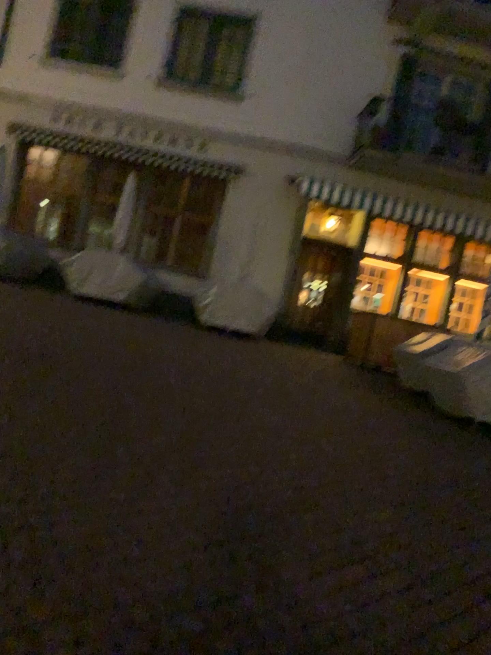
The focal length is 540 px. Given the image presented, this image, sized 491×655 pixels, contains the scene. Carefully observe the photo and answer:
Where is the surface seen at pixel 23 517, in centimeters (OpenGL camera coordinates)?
(-92, -82, -226)

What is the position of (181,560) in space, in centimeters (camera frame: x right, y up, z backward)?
(-26, -99, -226)

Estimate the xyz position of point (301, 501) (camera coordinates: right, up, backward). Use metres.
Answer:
(0.33, -1.04, -3.13)

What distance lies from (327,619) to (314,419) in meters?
2.45

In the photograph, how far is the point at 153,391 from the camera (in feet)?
13.7

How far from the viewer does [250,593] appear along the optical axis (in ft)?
6.91

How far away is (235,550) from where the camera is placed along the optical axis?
2.43m

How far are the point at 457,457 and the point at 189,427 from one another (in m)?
2.17

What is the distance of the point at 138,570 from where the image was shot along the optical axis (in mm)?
2137

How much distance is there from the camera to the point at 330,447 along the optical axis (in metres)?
3.95

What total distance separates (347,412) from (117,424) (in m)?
2.28

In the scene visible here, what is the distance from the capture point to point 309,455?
3.76m

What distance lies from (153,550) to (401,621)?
41.4 inches

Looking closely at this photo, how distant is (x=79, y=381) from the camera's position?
390 centimetres

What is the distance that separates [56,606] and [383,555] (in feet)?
5.35

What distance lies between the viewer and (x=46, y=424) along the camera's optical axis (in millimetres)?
3162

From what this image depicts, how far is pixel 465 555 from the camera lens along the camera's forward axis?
281 centimetres
